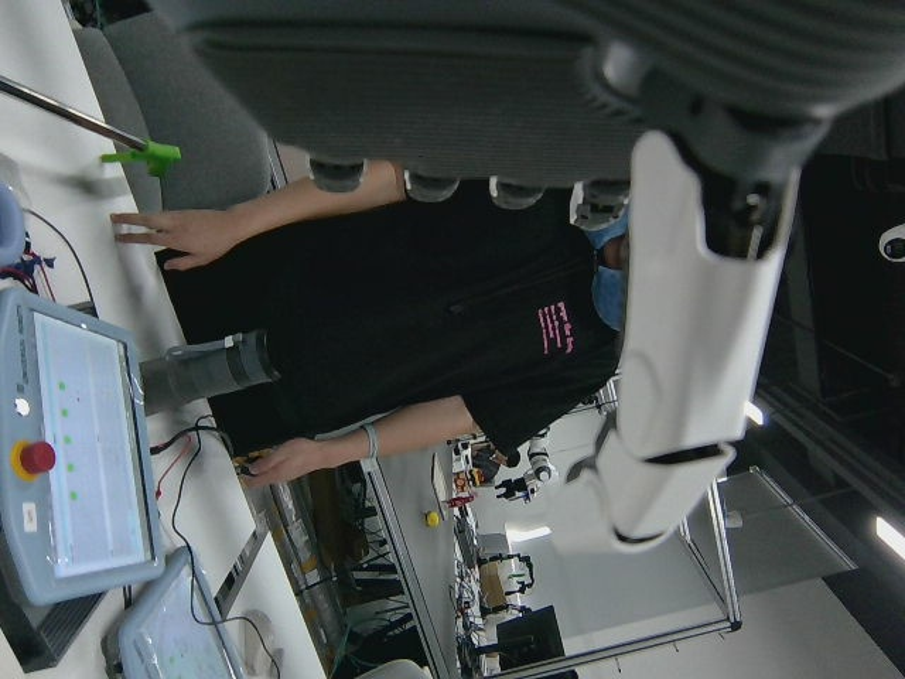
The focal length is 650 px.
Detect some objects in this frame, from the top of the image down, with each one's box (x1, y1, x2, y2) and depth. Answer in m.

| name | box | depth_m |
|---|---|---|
| metal rod | [0, 75, 147, 151] | 0.877 |
| gray cylinder | [140, 330, 279, 414] | 0.931 |

